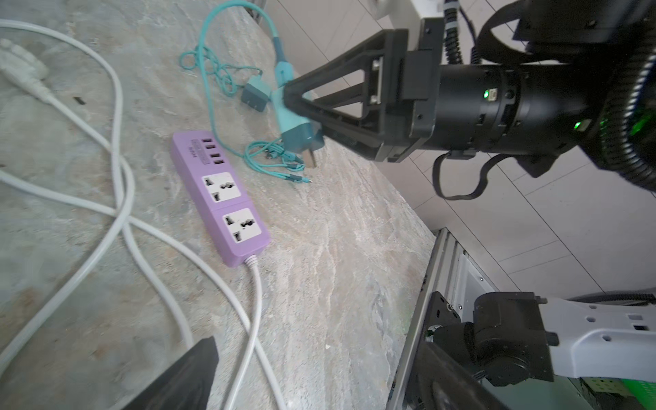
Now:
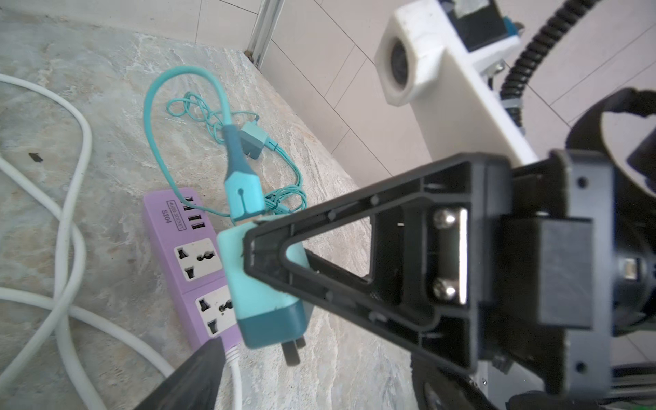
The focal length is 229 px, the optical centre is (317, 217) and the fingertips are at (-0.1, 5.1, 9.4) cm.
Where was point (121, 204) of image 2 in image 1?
[153, 144]
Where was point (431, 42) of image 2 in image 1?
out of view
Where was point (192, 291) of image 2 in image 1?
[219, 210]
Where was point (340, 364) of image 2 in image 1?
[337, 280]
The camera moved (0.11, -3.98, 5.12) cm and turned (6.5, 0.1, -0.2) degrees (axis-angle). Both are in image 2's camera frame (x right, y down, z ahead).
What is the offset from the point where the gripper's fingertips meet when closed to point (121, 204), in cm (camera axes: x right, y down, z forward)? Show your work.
In image 1: (153, 144)
Lens distortion: small
Corrected for the turn = (153, 144) rotated by (-6.5, -0.1, 0.2) degrees = (157, 171)
Shift in x = 157 - 121 = 36 px
Pixels from centre = 157 - 317 = -160 px
Depth = (focal length * move right - pixels from centre * move ahead) / shift = (229 * 0.11 - (-160) * 5.12) / 36 = (25.19 - (-819.2)) / 36 = 844.39 / 36 = 23.5 cm
Right of the camera = (x - centre x) * depth / focal length = (121 - 317) * 23.5 / 229 = -20.1 cm
Down from the camera = (y - centre y) * depth / focal length = (204 - 217) * 23.5 / 229 = -1.3 cm
From the fingertips = (right, down, depth) - fingertips = (-20.1, -1.3, 23.5) - (-0.1, 5.1, 9.4) = (-20.0, -6.4, 14.1) cm
Would the fingertips close on that exact spot? no
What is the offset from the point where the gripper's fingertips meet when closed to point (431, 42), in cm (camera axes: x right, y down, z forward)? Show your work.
In image 1: out of view, so can't triangulate
Estimated depth ≈ 9.7 cm
Right of the camera ≈ 4.8 cm
Down from the camera ≈ -6.9 cm
From the fingertips = (right, down, depth) - fingertips = (4.8, -6.9, 9.7) - (-0.1, 5.1, 9.4) = (4.9, -12.0, 0.3) cm
Would the fingertips close on that exact spot? no
